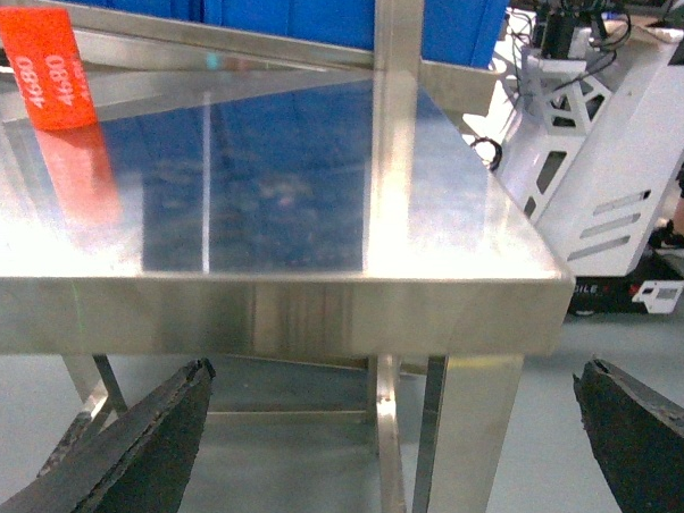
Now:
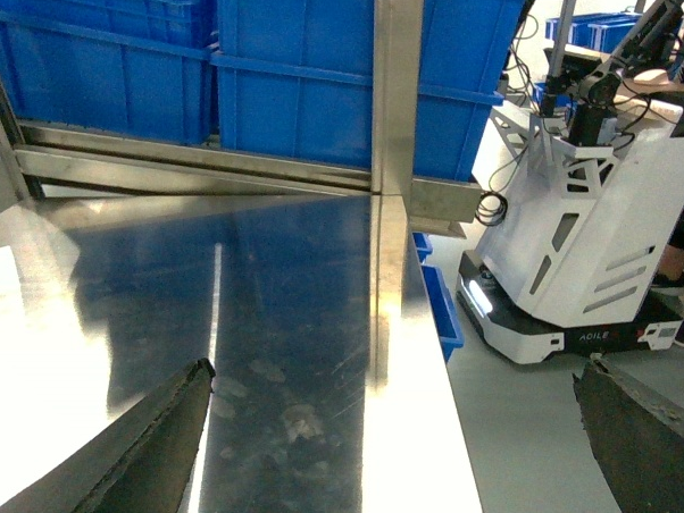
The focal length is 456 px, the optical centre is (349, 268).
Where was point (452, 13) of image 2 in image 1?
out of view
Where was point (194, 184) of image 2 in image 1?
[172, 60]
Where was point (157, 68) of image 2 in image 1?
out of view
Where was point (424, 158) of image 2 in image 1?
[434, 40]
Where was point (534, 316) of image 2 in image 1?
hidden
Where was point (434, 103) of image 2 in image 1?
out of view
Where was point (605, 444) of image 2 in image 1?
on the gripper
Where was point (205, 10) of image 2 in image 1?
out of view
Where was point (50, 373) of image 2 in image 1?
out of view
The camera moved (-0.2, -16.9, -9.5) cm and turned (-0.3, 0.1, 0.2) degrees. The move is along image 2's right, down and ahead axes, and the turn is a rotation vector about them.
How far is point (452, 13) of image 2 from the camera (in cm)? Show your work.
Match in image 1: out of view, so can't triangulate
Depth ≈ 68.2 cm
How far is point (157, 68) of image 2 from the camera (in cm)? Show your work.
Match in image 1: out of view, so can't triangulate
Depth ≈ 78.1 cm
